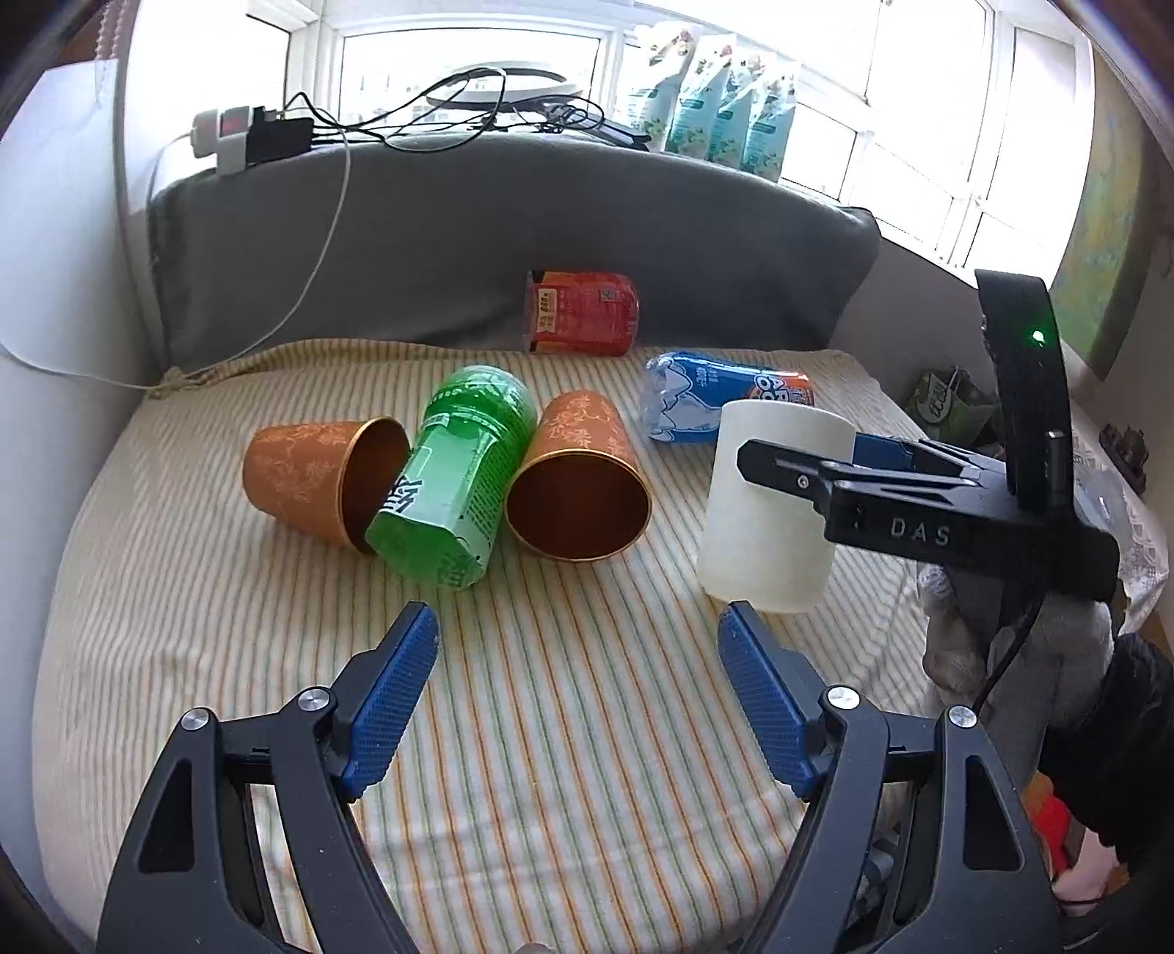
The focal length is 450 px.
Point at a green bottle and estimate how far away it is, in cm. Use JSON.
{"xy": [434, 528], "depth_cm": 18.3}
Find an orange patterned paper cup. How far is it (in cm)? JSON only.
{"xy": [323, 478], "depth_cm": 18.5}
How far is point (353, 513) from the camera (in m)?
0.210
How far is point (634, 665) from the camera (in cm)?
20.2
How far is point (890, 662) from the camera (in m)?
0.209
